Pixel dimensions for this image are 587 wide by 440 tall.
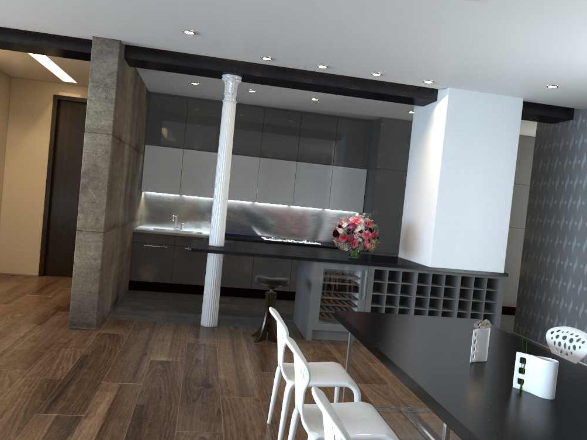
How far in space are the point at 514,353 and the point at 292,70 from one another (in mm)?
3928

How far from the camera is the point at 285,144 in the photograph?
832cm

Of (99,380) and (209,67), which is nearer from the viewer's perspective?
(99,380)

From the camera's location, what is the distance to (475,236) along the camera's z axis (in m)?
6.04

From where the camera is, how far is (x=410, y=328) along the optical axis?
3.61 metres

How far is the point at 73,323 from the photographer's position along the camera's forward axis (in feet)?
17.5

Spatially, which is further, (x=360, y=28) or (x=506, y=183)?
(x=506, y=183)

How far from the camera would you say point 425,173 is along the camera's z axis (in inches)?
248

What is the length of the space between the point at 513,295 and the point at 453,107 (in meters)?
4.16

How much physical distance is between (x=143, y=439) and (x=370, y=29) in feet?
11.4

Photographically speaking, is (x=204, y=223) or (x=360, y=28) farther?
(x=204, y=223)

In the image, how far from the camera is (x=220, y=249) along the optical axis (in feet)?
18.4

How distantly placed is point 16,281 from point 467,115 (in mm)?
6498

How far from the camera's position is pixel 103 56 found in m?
5.26

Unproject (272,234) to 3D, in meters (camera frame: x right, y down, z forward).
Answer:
(-0.36, 0.24, 8.72)

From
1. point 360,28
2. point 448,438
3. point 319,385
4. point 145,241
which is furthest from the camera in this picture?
point 145,241

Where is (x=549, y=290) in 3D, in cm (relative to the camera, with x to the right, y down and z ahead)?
(327, 90, 664)

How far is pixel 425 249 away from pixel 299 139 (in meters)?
3.16

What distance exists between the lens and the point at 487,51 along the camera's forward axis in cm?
453

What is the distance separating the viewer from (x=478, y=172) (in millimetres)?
6012

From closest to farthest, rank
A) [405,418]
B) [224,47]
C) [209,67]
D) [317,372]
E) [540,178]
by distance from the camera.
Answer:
1. [317,372]
2. [405,418]
3. [224,47]
4. [209,67]
5. [540,178]

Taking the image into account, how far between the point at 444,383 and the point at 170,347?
3234mm

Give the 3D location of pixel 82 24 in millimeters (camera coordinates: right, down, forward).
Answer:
(-1995, -1842, 4886)
